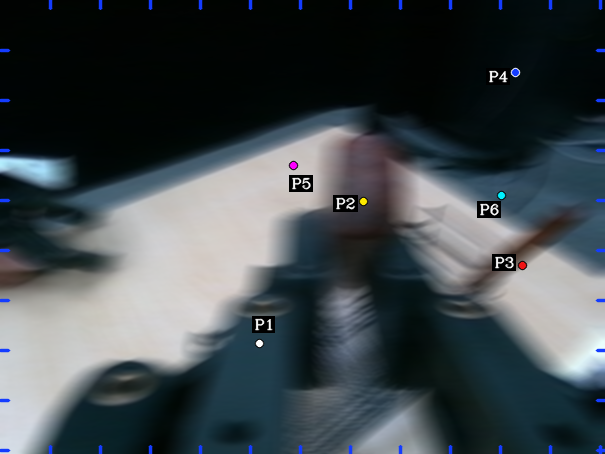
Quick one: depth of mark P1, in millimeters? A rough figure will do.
Around 62 mm

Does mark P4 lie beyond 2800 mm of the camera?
No

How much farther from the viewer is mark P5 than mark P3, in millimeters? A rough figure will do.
Around 173 mm

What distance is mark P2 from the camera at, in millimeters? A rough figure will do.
Around 75 mm

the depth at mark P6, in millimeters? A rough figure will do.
Around 1552 mm

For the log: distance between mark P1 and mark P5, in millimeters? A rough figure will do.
Around 595 mm

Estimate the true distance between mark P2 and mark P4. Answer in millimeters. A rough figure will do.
Around 1608 mm

